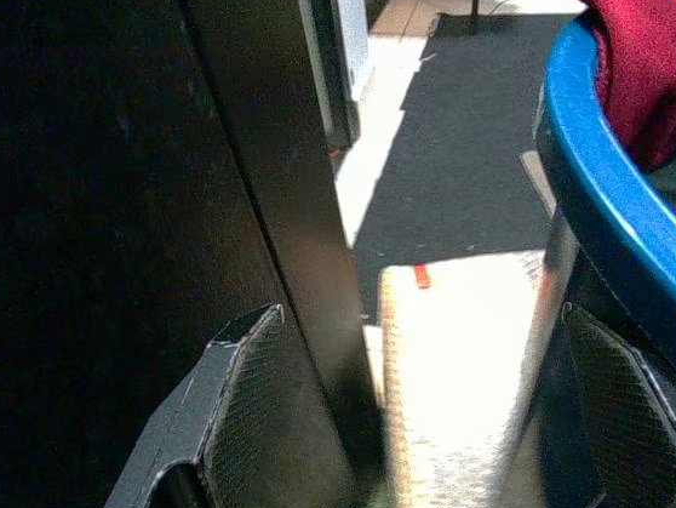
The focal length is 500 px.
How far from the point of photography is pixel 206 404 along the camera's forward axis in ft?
0.254

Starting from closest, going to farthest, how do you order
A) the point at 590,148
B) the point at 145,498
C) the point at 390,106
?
the point at 145,498
the point at 590,148
the point at 390,106

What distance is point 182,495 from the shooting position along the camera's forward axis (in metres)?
0.070

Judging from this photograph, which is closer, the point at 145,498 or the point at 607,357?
the point at 145,498

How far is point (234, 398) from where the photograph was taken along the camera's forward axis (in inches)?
3.22

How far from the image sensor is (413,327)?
0.504 metres

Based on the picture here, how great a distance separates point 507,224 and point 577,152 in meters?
0.776

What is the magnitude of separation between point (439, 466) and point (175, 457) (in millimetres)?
380

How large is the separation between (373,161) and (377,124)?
0.504 feet

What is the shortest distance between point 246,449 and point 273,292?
0.167 metres

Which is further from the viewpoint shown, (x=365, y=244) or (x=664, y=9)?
(x=365, y=244)

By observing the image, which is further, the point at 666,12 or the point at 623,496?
the point at 666,12

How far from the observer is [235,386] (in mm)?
83

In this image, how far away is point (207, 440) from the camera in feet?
0.233

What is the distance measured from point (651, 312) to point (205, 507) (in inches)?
3.08

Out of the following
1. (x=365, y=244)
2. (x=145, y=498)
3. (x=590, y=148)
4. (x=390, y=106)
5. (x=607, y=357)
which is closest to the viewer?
(x=145, y=498)

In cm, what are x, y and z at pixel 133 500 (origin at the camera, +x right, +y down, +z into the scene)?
(-2.7, 3.2, 6.6)

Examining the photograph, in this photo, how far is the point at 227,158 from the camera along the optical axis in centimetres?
20.1

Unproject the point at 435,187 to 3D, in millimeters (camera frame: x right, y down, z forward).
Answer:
(189, -128, 956)

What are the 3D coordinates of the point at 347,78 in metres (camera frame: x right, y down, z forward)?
(0.020, -0.358, 1.018)

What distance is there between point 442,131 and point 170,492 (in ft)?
3.600

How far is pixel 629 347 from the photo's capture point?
0.275 ft

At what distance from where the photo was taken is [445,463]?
0.406m
